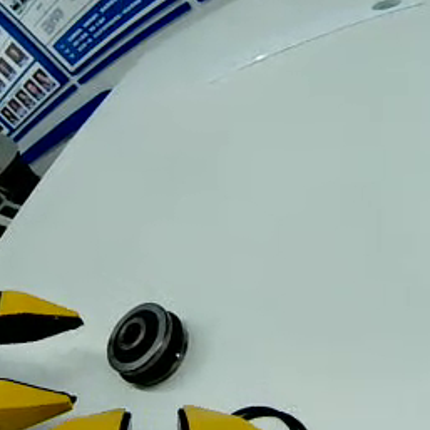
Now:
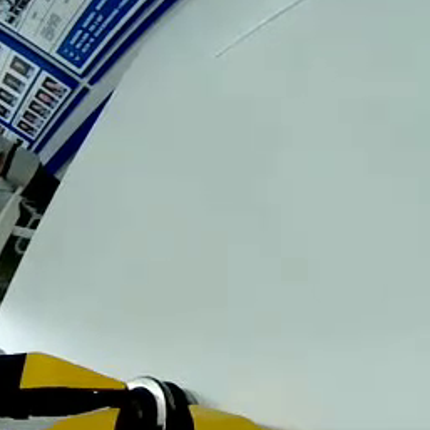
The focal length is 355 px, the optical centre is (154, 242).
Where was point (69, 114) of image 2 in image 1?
[53, 109]
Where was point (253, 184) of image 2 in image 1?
[233, 184]
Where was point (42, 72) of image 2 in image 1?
[35, 63]
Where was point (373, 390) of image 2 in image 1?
[310, 315]
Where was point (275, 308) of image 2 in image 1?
[242, 266]
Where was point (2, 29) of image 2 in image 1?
[5, 14]
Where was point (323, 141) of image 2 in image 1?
[291, 159]
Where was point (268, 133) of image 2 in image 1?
[250, 148]
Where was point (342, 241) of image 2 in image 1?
[294, 225]
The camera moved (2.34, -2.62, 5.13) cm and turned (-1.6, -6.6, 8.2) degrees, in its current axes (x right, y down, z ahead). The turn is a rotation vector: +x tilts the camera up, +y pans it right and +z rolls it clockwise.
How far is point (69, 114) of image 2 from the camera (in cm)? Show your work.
In image 1: (53, 109)
Lens distortion: too large to triangulate
Estimated depth ≈ 299.5 cm
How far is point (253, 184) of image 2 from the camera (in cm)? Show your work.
In image 1: (233, 184)
Lens distortion: small
Corrected for the turn = (233, 184) rotated by (1.6, 6.6, -8.2) degrees = (267, 158)
Disparity in y = 158 − 184 = -26 px
Pixels from centre = 158 − 242 = -84 px
Depth = (focal length × move down − pixels from centre × move ahead) ÷ disparity = (355 × (-2.62) − (-84) × 5.13) ÷ (-26) = (-930.1 − (-430.92)) ÷ (-26) = -499.18 ÷ (-26) = 19.2 cm
